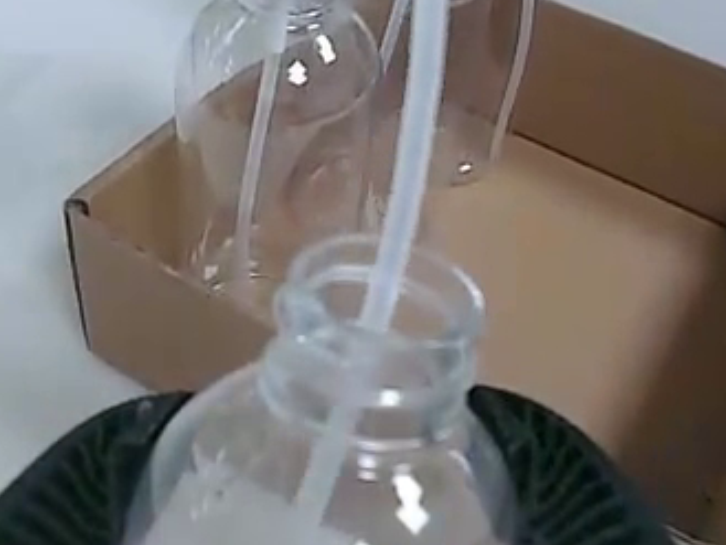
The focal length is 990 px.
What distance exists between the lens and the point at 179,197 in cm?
24.3

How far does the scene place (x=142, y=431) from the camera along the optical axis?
0.117m

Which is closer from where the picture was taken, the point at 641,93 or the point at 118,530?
the point at 118,530

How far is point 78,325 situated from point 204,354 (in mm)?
60

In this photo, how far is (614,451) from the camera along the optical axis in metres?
0.269

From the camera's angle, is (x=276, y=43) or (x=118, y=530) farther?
(x=276, y=43)

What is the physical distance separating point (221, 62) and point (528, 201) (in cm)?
16.0

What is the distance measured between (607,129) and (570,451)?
0.232 metres

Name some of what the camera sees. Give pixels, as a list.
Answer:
- thin dip tube [409, 171]

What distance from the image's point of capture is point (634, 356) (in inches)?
11.60

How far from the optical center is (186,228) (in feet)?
0.805

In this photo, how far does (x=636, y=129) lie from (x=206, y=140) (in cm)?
16.6

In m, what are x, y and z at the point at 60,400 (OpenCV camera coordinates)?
(-0.077, 0.033, 0.253)

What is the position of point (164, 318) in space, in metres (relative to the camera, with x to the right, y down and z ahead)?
(-0.045, 0.011, 0.227)

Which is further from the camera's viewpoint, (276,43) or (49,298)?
(49,298)

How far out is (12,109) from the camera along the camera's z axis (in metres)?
0.332

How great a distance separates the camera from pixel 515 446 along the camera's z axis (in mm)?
116

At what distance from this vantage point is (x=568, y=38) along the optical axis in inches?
12.26
